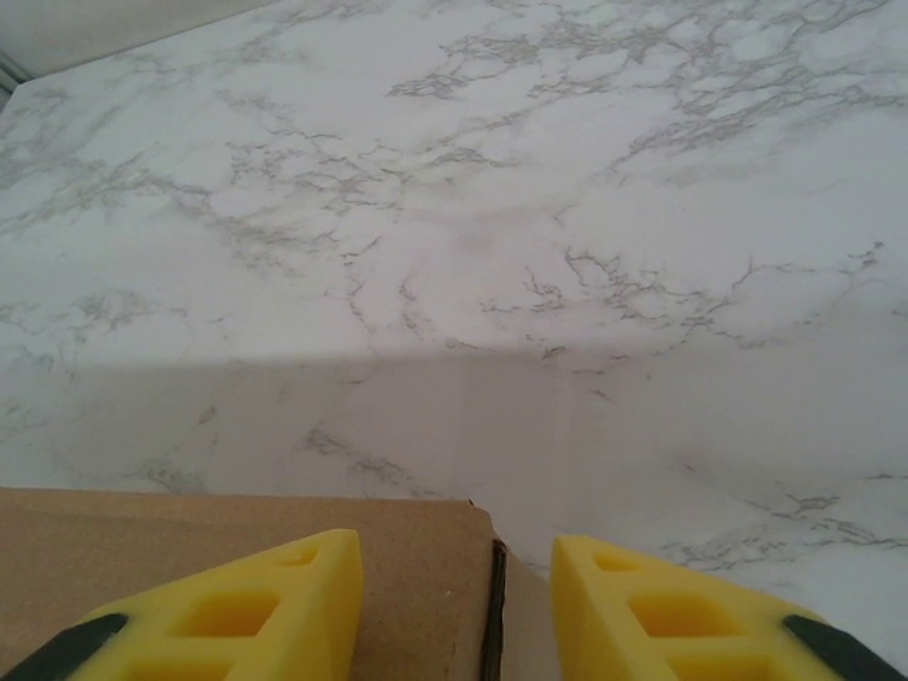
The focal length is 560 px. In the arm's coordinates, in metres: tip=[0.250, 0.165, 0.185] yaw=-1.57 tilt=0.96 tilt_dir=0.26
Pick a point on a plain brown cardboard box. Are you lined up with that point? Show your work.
Plain brown cardboard box: at (80, 549)
Going straight down, the gripper lands at: (597, 606)
Offset right in the image ≈ -0.094 m
Offset up in the image ≈ 0.006 m
Image right, in the arm's axes = (cos(yaw), sin(yaw)) = (cos(-1.57), sin(-1.57)) = (0.001, -1.000)
Image up, in the arm's axes = (-sin(yaw), cos(yaw)) = (1.000, 0.001)
Move = offset right × image right + offset up × image up = -0.094 × (0.001, -1.000) + 0.006 × (1.000, 0.001) = (0.006, 0.094) m
Target = tip + move = (0.250, 0.165) + (0.006, 0.094) = (0.256, 0.259) m
Length of the move = √(0.006² + 0.094²) = 0.094 m
Lined up (within 0.02 m)? 0.094 ≥ 0.02, so no
